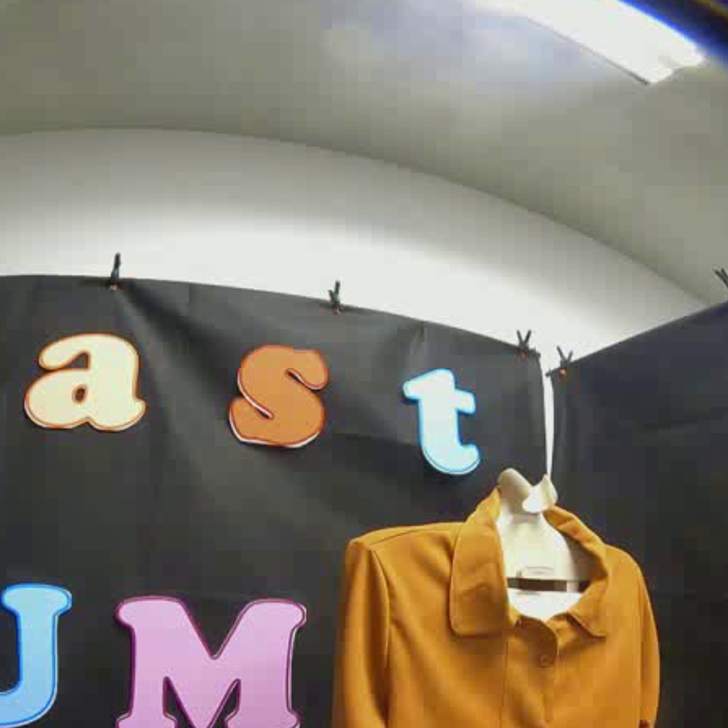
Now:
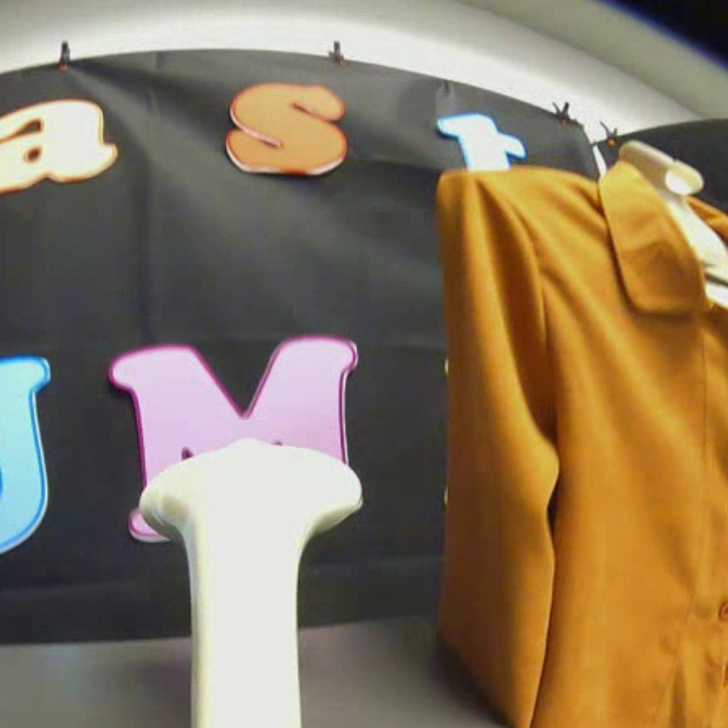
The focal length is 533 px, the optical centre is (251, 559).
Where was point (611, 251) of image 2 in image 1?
[447, 593]
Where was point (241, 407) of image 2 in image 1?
[213, 651]
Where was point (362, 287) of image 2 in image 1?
[317, 556]
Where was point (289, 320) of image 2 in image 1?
[258, 582]
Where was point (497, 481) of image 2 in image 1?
out of view
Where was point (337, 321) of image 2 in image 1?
[294, 586]
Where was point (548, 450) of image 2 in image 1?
[380, 725]
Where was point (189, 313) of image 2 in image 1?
[182, 572]
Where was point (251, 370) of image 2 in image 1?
[223, 623]
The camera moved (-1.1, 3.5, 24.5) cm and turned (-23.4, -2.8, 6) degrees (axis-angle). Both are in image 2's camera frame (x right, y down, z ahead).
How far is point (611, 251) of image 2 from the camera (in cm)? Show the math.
Same point in image 1: (447, 593)
Lens distortion: too large to triangulate
Estimated depth ≈ 22.3 cm
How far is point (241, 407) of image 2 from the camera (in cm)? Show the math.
Same point in image 1: (213, 651)
Lens distortion: too large to triangulate
Estimated depth ≈ 75.2 cm
